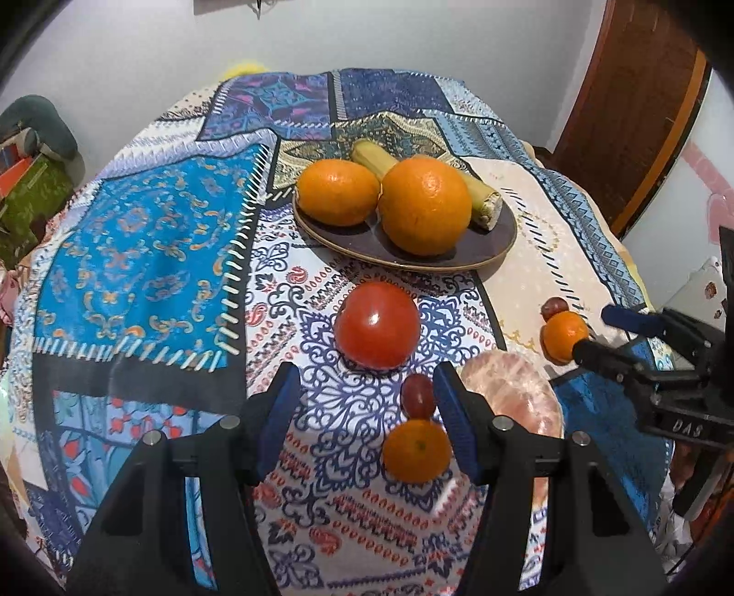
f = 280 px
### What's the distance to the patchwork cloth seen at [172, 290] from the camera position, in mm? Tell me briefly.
The patchwork cloth seen at [172, 290] is at a depth of 170 mm.

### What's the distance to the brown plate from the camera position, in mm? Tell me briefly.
The brown plate is at a depth of 207 mm.

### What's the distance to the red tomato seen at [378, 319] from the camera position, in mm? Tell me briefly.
The red tomato seen at [378, 319] is at a depth of 137 mm.

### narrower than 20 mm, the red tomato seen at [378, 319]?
no

